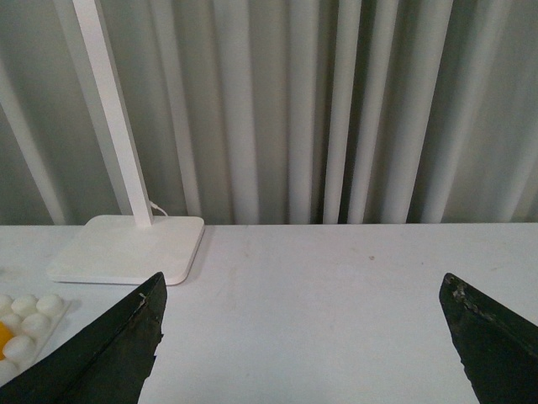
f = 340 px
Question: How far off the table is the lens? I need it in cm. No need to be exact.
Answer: roughly 33 centimetres

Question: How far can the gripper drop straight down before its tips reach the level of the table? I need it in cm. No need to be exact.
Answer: roughly 26 centimetres

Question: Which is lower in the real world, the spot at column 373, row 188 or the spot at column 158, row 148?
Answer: the spot at column 373, row 188

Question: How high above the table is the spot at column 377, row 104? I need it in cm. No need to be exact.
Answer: roughly 20 centimetres

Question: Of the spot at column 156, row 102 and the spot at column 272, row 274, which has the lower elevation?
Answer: the spot at column 272, row 274

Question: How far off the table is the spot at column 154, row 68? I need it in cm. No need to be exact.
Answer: roughly 25 centimetres

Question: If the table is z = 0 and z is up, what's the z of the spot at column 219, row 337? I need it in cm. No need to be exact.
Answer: roughly 0 centimetres

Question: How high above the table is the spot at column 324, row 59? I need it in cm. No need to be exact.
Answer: roughly 26 centimetres

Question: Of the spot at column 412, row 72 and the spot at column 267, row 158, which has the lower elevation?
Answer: the spot at column 267, row 158

